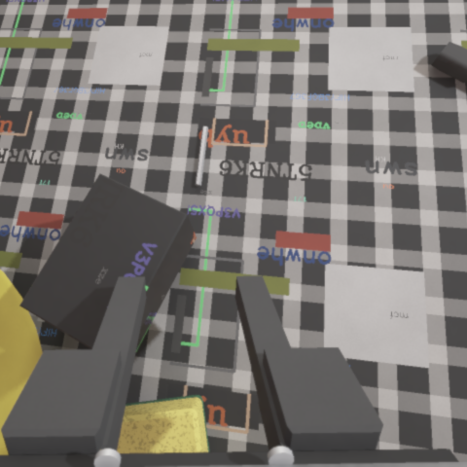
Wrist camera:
move needed by the fingertips to reach the driver bit, gripper frame
A. right: 0.8 centimetres, up: 3.8 centimetres, forward: 8.6 centimetres
B. right: 0.8 centimetres, down: 3.8 centimetres, forward: 8.6 centimetres
A
The box seen at column 106, row 253 within 3 centimetres of the fingers' ends?
A. Yes
B. No
B
Would you say the plug is left or right of the gripper?
A. left
B. right
B
How far must I push the gripper forward so the fingertips line up with the plug?
A. 9.3 centimetres
B. 6.1 centimetres
A
In its own camera frame, must the tool tip rise or drop to point straight at the plug?
A. up
B. down
A
